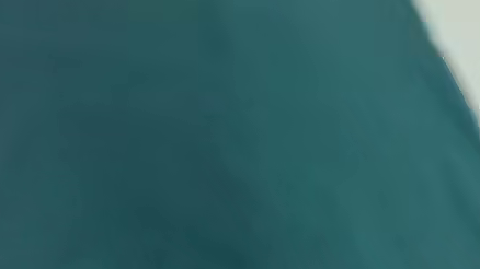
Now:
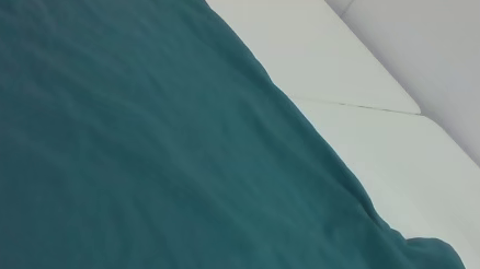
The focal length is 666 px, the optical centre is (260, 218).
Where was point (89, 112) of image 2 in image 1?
[276, 181]
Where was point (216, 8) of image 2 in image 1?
[440, 33]
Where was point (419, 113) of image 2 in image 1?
out of view
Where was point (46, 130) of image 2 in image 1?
[230, 207]
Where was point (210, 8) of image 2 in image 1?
[433, 36]
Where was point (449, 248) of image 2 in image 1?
out of view
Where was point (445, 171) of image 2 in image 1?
out of view
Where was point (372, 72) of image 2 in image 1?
out of view
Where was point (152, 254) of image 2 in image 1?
out of view
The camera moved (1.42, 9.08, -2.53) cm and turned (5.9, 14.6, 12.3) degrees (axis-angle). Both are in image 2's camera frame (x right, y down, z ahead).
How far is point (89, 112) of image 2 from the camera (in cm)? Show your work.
Match in image 1: (276, 181)
Lens distortion: small
With the camera's turn undone = (276, 181) rotated by (-5.9, -14.6, -12.3) degrees = (104, 265)
Shift in y = 265 - 112 = 153 px
Pixels from centre = 265 - 218 = 47 px
Depth = (focal length · move down - pixels from centre · move ahead) / shift = (666 · 9.08 - 47 · (-2.53)) / 153 = (6047.28 - (-118.91)) / 153 = 6166.19 / 153 = 40.3 cm
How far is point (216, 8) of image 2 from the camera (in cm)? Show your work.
Match in image 1: (440, 33)
Lens distortion: small
With the camera's turn undone = (440, 33) rotated by (-5.9, -14.6, -12.3) degrees = (231, 95)
Shift in y = 95 - 8 = 87 px
Pixels from centre = 95 - 218 = -123 px
Depth = (focal length · move down - pixels from centre · move ahead) / shift = (666 · 9.08 - (-123) · (-2.53)) / 87 = (6047.28 - 311.19) / 87 = 5736.09 / 87 = 65.9 cm
